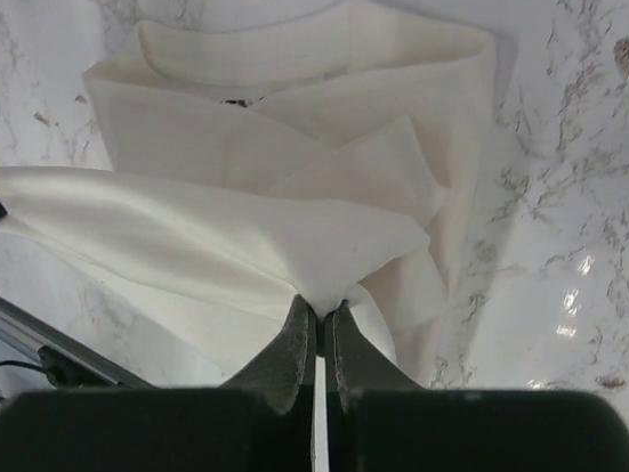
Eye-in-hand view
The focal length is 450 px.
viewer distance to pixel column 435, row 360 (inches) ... 11.1
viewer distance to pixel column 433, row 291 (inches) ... 9.6
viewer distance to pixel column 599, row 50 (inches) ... 6.9
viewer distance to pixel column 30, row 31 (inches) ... 13.9
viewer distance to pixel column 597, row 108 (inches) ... 7.3
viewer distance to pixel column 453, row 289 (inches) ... 10.0
